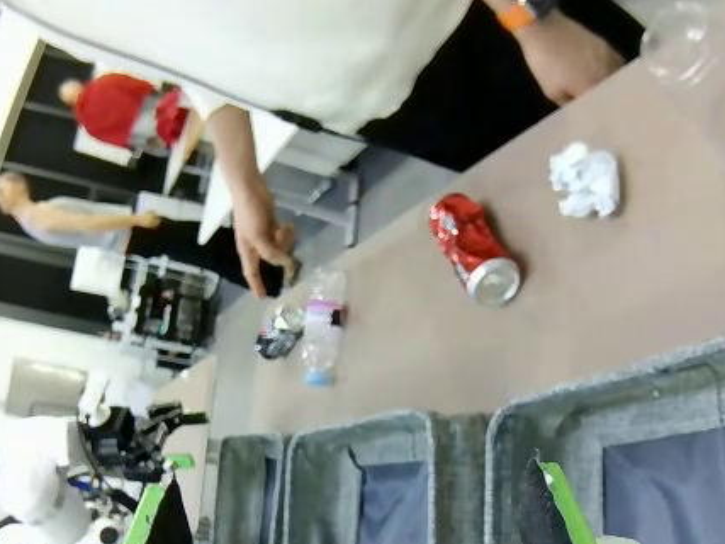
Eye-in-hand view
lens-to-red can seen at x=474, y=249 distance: 568 mm.
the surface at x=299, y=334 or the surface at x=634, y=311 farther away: The surface at x=299, y=334.
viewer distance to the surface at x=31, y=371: 4896 mm.
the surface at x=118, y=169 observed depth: 5286 mm.
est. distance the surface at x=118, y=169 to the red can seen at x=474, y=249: 5328 mm.
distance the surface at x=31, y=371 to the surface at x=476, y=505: 5378 mm.
